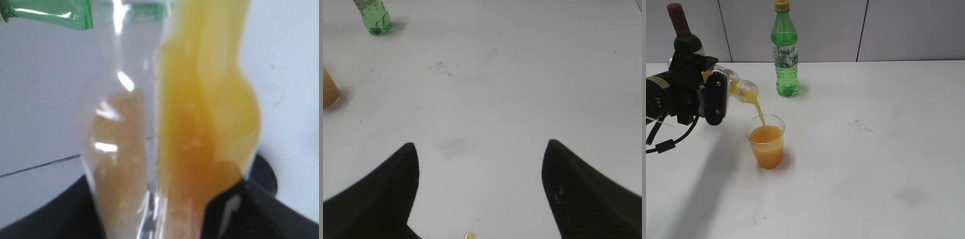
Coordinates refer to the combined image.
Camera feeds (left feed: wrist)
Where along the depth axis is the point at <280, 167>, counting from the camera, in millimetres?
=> The point at <280, 167> sits about 250 millimetres away.
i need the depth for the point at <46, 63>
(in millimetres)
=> That's 355 millimetres.
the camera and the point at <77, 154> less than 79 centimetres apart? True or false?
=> true
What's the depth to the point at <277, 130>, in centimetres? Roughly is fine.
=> 24 centimetres or so.
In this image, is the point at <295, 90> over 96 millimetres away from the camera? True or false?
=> true
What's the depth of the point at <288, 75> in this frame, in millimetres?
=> The camera is 215 millimetres from the point at <288, 75>.
